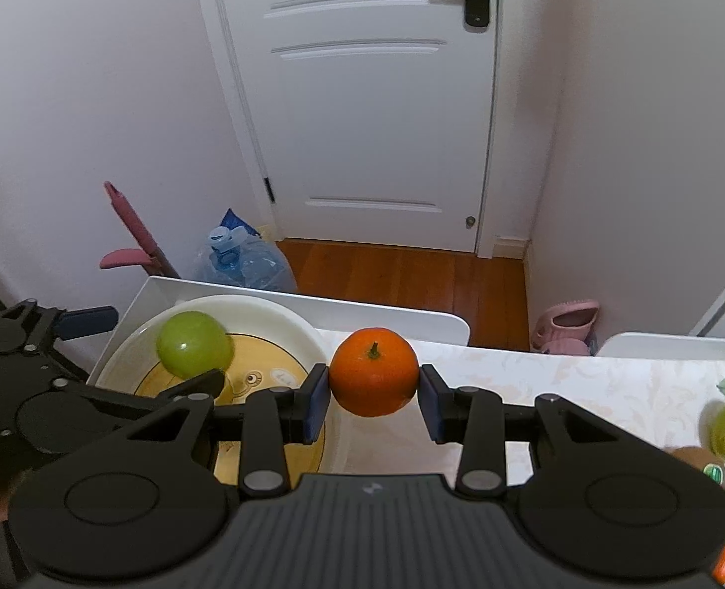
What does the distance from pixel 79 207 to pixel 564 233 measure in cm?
115.2

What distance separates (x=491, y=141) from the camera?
0.987 metres

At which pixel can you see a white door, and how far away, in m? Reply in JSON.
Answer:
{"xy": [380, 102], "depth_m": 0.976}

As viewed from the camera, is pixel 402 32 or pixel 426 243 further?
pixel 426 243

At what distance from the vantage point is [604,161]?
57.8cm

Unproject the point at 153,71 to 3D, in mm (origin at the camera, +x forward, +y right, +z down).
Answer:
(706, -534, -560)

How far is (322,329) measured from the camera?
28.3 cm

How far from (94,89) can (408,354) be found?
86.0 centimetres

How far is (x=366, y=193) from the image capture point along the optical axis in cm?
125.3

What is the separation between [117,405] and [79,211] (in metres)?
0.710

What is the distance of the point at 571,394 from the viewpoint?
0.233 m

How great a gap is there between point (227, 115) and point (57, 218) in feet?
2.285

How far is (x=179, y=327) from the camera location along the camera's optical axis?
23.5 cm

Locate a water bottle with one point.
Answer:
(244,259)

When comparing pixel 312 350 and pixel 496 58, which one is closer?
pixel 312 350

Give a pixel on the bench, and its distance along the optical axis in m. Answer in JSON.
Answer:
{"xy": [515, 378], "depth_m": 0.247}

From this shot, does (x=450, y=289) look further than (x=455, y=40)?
Yes

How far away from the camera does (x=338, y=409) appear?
0.720 ft

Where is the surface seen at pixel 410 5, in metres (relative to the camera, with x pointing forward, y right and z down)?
(0.728, 0.120, -0.735)

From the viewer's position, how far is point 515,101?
2.854 ft
